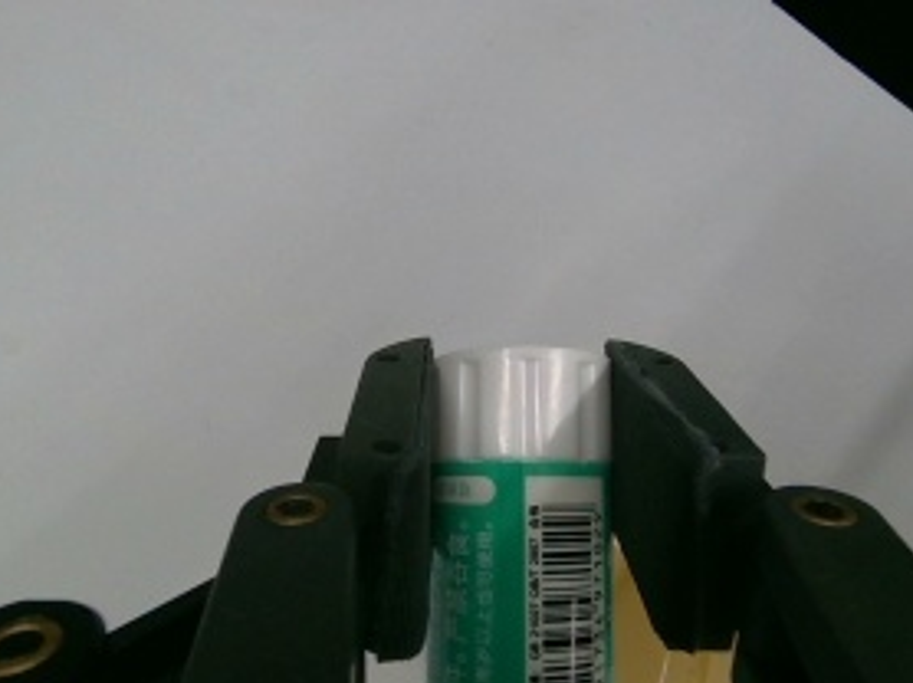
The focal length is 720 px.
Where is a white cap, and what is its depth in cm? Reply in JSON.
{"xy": [523, 395], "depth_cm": 8.3}
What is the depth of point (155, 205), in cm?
29.9
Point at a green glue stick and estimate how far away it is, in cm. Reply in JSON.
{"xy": [520, 648], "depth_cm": 7.4}
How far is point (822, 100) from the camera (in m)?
0.400
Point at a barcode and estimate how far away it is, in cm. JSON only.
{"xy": [563, 500], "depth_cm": 8.0}
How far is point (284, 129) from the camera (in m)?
0.323
